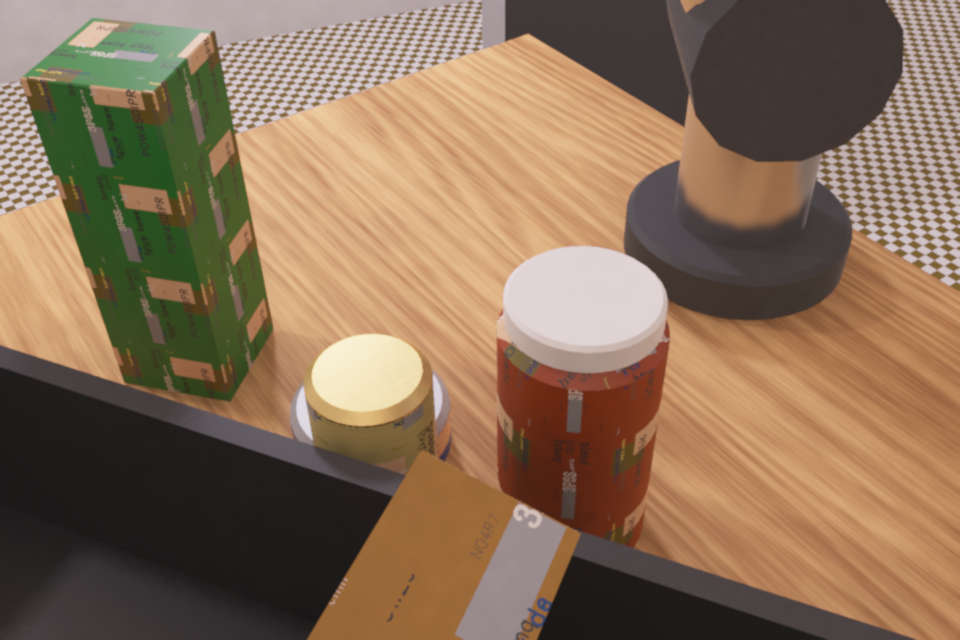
**Question:** Guess how far point (923, 233) is from the lens.
**Answer:** About 208.6 cm.

**Question:** The jar near (581, 388) is less than 31 cm from camera, true? Answer yes or no.
**Answer:** No.

**Question:** Camera-to-box near (156, 200) range?
**Answer:** About 50.4 cm.

